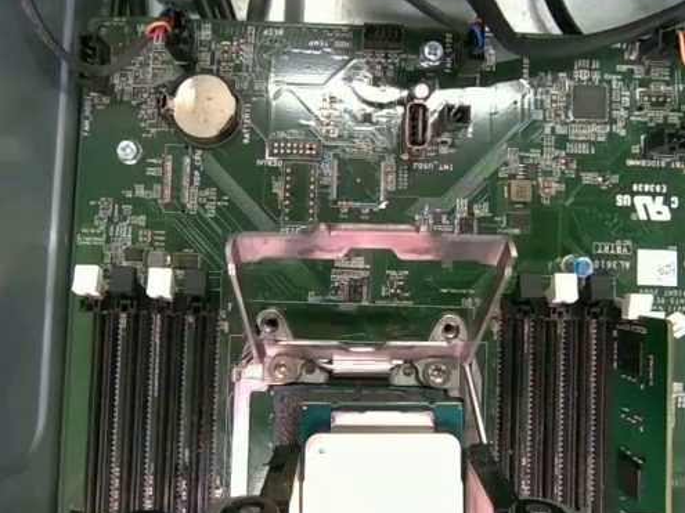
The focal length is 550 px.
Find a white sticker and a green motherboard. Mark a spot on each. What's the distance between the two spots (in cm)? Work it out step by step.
White sticker: pixel (655, 264), depth ~ 17.5 cm
Green motherboard: pixel (624, 172), depth ~ 17.6 cm
Difference in the image plane ~ 3.1 cm
Depth difference = 17.6 - 17.5 = 0.1 cm
Total distance = sqrt(difference in the image plane**2 + depth difference**2) = sqrt(3.1**2 + 0.1**2) = 3.1 cm
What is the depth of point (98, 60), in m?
0.16
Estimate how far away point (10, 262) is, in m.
0.14
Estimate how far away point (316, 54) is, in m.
0.18
